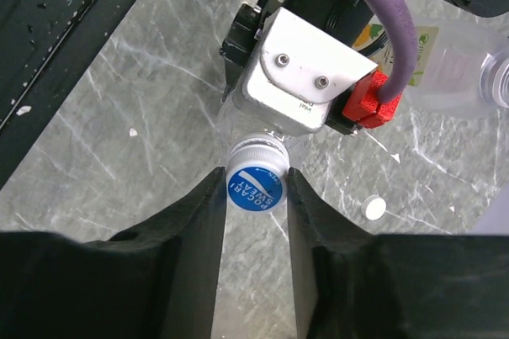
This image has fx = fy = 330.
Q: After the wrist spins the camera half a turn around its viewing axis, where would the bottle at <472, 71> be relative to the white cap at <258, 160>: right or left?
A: left
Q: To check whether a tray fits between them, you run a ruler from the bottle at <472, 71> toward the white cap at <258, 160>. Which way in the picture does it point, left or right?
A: left
